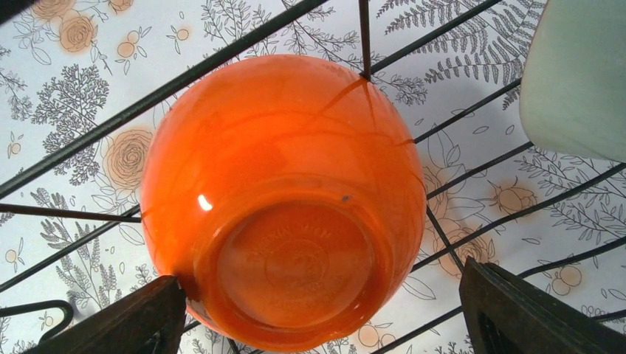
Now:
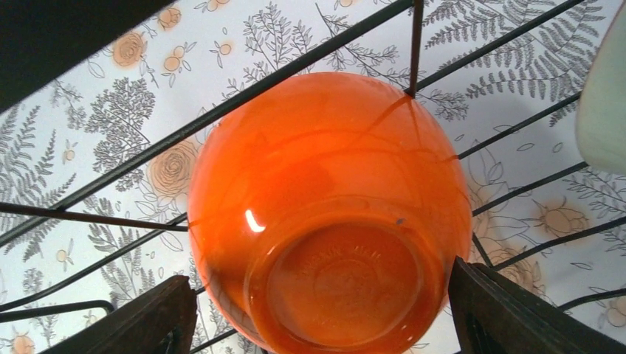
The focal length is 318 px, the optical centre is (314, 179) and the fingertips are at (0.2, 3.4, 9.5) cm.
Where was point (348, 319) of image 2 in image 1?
[301, 300]
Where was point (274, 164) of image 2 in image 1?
[227, 144]
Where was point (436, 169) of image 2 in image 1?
[391, 151]
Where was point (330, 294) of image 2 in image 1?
[282, 275]
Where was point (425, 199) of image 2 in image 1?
[379, 181]
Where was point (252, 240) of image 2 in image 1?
[200, 221]
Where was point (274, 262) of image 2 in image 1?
[222, 243]
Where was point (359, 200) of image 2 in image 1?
[310, 179]
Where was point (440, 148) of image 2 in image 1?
[395, 131]
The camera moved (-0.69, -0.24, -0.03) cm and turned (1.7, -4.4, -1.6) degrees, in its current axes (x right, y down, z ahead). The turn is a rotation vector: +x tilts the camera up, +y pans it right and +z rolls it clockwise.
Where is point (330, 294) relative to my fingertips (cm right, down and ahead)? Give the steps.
In image 1: (282, 275)
Lens distortion: small
Without the rotation = (282, 275) rotated by (-1.7, 4.4, 1.6) degrees = (304, 284)
Parallax in x = 304 - 330 = -26 px
Pixels from centre = 304 - 314 = -10 px
Depth = (focal length * move right - pixels from centre * move ahead) / parallax = (318 * (-0.69) - (-10) * (-0.03)) / (-26) = (-219.42 - 0.3) / (-26) = -219.72 / (-26) = 8.5 cm
Right of the camera = (x - centre x) * depth / focal length = (330 - 314) * 8.5 / 318 = 0.4 cm
Down from the camera = (y - centre y) * depth / focal length = (294 - 179) * 8.5 / 318 = 3.1 cm
From the fingertips = (right, down, depth) - fingertips = (0.4, 3.1, 8.5) - (0.2, 3.4, 9.5) = (0.2, -0.3, -1.0) cm
Would the fingertips close on that exact spot? yes
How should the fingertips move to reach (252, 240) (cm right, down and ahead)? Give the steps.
In image 1: (200, 221)
Lens distortion: small
Without the rotation = (200, 221) rotated by (-1.7, 4.4, 1.6) degrees = (225, 227)
Parallax in x = 225 - 252 = -27 px
Pixels from centre = 225 - 314 = -89 px
Depth = (focal length * move right - pixels from centre * move ahead) / parallax = (318 * (-0.69) - (-89) * (-0.03)) / (-27) = (-219.42 - 2.67) / (-27) = -222.09 / (-27) = 8.2 cm
Right of the camera = (x - centre x) * depth / focal length = (252 - 314) * 8.2 / 318 = -1.6 cm
Down from the camera = (y - centre y) * depth / focal length = (240 - 179) * 8.2 / 318 = 1.6 cm
From the fingertips = (right, down, depth) - fingertips = (-1.6, 1.6, 8.2) - (0.2, 3.4, 9.5) = (-1.8, -1.8, -1.3) cm
Would the fingertips close on that exact spot? no
